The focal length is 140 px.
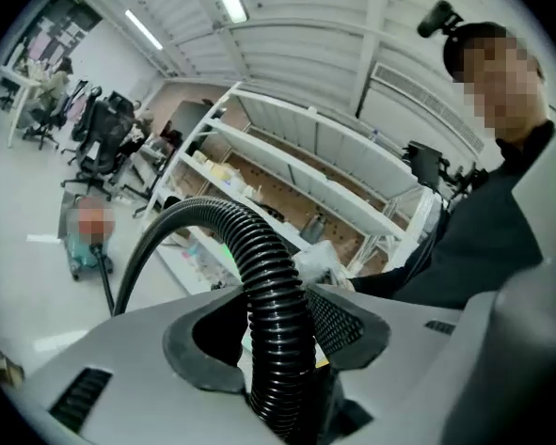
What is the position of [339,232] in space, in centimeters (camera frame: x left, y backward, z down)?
(-65.9, -146.9, 11.5)

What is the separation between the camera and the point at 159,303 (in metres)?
0.846

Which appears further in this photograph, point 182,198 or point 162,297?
point 182,198

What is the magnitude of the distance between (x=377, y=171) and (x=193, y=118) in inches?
90.14

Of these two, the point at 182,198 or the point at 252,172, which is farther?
the point at 252,172

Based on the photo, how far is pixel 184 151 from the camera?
1.296 metres

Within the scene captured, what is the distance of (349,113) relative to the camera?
1465mm

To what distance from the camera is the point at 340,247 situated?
145.0 cm

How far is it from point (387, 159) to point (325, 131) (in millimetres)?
538

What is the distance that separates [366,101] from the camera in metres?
1.080

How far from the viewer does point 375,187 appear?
128.2 centimetres

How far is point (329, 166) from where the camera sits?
58.69 inches

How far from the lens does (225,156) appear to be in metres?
1.765

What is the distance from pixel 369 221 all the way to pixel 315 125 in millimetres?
897

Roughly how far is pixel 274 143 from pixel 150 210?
66.08 inches

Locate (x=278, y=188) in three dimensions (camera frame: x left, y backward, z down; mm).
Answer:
(-11, -1646, -399)

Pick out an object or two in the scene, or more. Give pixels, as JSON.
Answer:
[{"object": "black ribbed vacuum hose", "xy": [269, 278]}]
